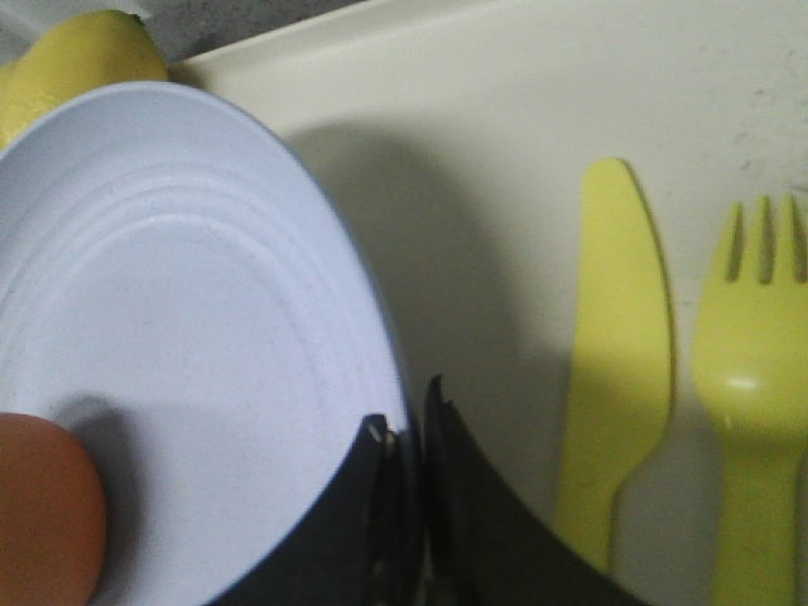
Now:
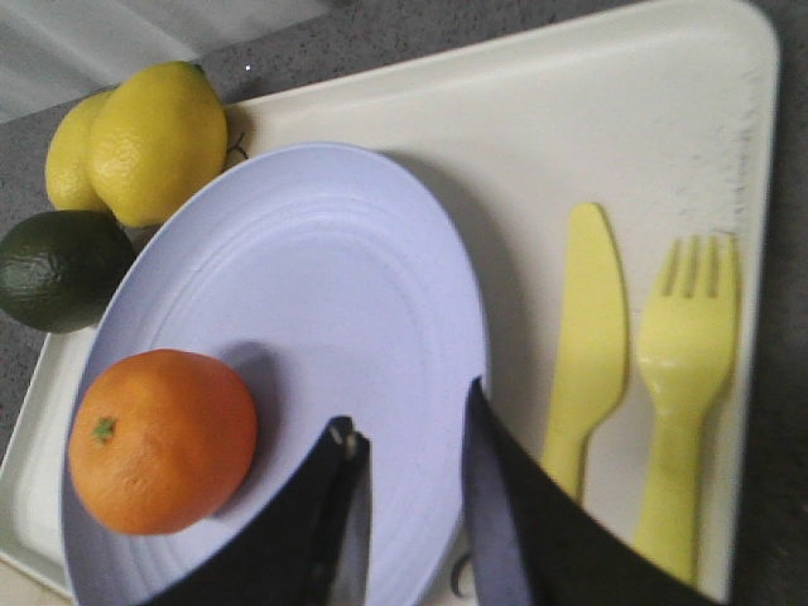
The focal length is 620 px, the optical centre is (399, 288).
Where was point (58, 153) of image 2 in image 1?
out of view
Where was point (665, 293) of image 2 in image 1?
[728, 279]
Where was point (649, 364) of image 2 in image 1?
[708, 382]
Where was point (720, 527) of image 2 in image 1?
out of view
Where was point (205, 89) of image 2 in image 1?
[139, 42]
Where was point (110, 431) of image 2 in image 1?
out of view
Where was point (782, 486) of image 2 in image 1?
out of view
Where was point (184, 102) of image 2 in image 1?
[113, 57]
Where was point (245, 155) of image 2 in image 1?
hidden
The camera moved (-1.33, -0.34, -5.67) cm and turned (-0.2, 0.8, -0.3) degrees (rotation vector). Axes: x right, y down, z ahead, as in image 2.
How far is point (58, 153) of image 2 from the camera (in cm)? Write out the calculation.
Same point in image 1: out of view, so can't triangulate
Estimated depth: about 34.6 cm
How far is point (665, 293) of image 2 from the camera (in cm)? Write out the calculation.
Same point in image 1: (728, 279)
Lens distortion: small
Corrected for the turn = (728, 279) rotated by (0.2, -0.8, 0.3) degrees = (717, 279)
Disparity in x = 717 - 665 = 52 px
Pixels from centre = 717 - 399 = 318 px
Depth = (focal length * move right - pixels from centre * move ahead) / disparity = (620 * (-1.33) - 318 * (-5.67)) / 52 = (-824.6 - (-1803.06)) / 52 = 978.46 / 52 = 18.8 cm
